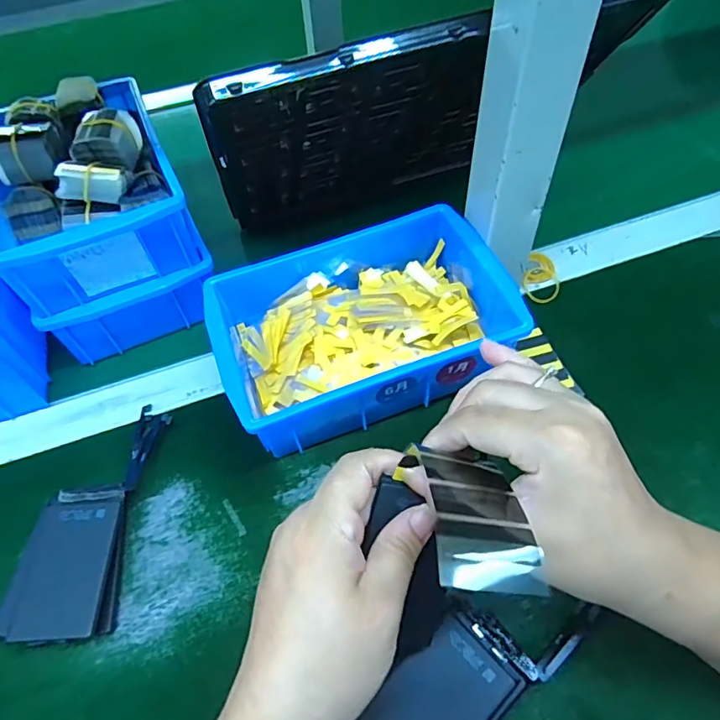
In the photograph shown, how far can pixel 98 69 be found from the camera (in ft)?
2.662

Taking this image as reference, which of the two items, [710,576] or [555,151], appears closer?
[710,576]

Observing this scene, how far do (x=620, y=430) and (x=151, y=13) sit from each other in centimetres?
86.9

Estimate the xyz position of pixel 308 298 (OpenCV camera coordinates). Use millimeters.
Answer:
(-40, -48, 405)

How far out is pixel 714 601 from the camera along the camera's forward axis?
8.03 inches

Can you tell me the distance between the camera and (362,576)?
207 mm

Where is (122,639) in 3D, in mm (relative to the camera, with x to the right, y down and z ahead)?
(-138, 162, 301)

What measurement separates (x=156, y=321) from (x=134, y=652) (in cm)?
23.2

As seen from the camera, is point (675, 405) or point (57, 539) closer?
point (57, 539)

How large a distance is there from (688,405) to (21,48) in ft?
3.202

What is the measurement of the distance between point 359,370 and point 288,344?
5.6 centimetres

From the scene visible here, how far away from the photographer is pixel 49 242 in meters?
0.334

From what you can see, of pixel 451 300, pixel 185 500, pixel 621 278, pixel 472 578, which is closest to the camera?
pixel 472 578

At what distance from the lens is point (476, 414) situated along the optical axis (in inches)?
8.69

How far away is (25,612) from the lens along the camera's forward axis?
289mm

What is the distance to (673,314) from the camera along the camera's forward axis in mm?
414

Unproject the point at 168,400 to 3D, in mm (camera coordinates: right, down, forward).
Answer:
(-146, 31, 395)

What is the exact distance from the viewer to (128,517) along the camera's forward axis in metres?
0.343

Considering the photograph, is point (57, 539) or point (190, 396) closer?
point (57, 539)

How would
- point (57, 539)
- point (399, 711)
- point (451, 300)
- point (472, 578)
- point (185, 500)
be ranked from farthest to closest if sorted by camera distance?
point (451, 300), point (185, 500), point (57, 539), point (399, 711), point (472, 578)

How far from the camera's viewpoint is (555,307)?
1.408 ft

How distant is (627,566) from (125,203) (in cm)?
37.3

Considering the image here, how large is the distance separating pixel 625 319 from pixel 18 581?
0.455 metres
